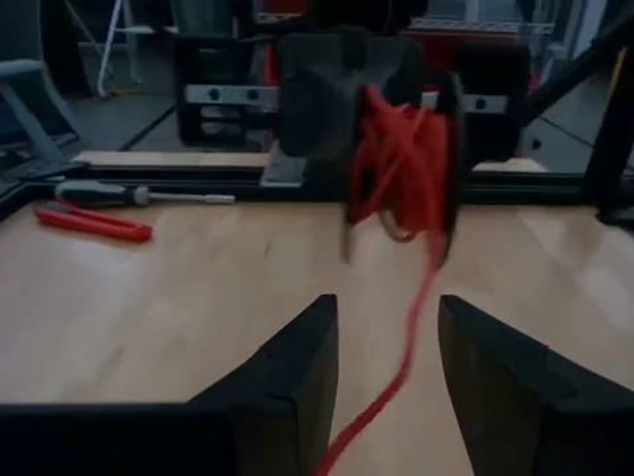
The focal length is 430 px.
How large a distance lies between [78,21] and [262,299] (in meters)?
4.97

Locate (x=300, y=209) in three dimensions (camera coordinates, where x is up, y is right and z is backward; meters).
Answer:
(0.034, -0.018, -0.513)

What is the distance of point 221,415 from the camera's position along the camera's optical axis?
0.04 metres

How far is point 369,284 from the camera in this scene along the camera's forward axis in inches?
15.04

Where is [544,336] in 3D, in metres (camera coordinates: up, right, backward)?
(-0.078, 0.180, -0.322)

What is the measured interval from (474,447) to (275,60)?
0.661 feet

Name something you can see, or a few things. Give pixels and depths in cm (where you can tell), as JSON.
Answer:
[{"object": "thin red cord", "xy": [398, 158]}, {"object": "screwdriver", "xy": [143, 195], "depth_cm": 51.3}, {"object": "dark spool", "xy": [452, 146], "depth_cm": 12.2}]

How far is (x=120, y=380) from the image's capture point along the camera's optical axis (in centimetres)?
29.2

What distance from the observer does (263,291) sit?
1.232 ft

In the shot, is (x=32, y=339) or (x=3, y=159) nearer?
(x=32, y=339)

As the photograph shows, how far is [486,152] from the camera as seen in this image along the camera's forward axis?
0.23m

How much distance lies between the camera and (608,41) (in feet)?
1.45

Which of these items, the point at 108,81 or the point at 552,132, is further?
the point at 108,81

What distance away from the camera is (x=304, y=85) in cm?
19.5

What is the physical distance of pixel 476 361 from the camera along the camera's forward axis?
0.08m

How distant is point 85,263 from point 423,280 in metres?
0.32

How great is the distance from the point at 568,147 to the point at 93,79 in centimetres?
433.1
